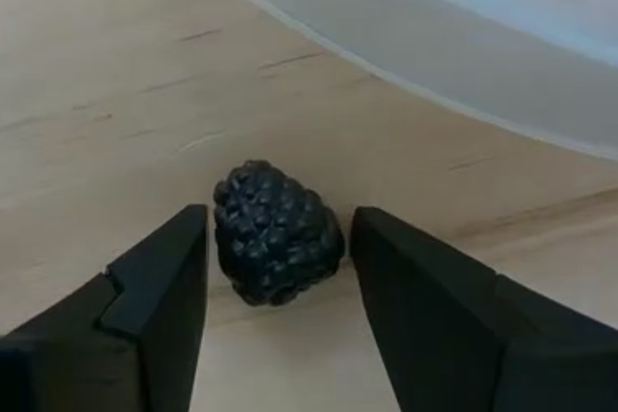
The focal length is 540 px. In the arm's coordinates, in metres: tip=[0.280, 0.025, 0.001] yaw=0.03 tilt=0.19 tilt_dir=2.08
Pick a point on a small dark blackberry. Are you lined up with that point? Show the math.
Small dark blackberry: pixel (280, 239)
Where the gripper would land: (284, 228)
Error right in the image ≈ 0.000 m
Error up in the image ≈ 0.000 m
Image right, in the arm's axes = (cos(yaw), sin(yaw)) = (cos(0.03), sin(0.03)) = (1.000, 0.030)
Image up, in the arm's axes = (-sin(yaw), cos(yaw)) = (-0.030, 1.000)
Move = error right * image right + error up * image up = 0.000 * (1.000, 0.030) + 0.000 * (-0.030, 1.000) = (0.000, 0.000) m
Target = tip + move = (0.280, 0.025) + (0.000, 0.000) = (0.280, 0.025) m
Length of the move = sqrt(0.000^2 + 0.000^2) = 0.000 m
Lined up (within 0.02 m)? 0.000 < 0.02, so yes
